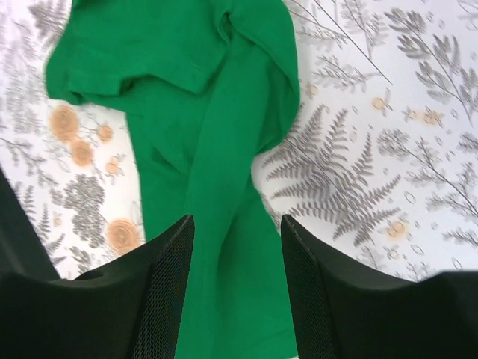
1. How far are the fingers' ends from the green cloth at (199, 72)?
Something like 0.138m.
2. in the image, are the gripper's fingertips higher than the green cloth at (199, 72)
No.
